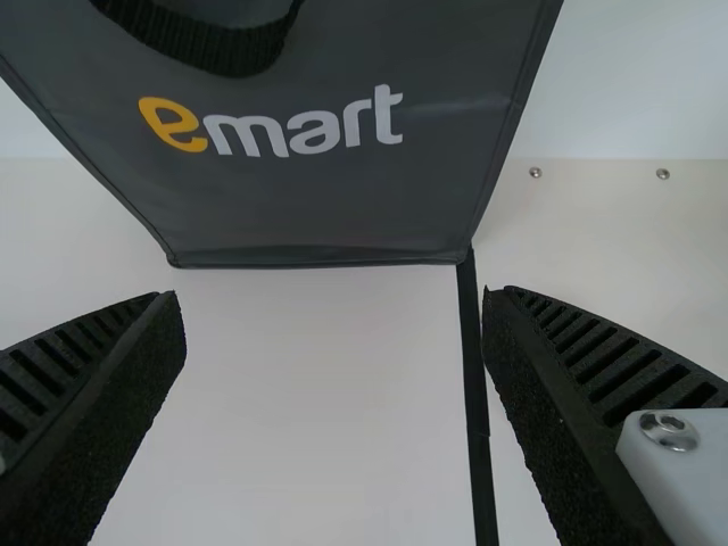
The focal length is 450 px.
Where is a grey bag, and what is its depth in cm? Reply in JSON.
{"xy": [271, 133], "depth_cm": 25.5}
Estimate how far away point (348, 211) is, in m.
0.35
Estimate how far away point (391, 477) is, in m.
0.37
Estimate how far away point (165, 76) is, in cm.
22.3
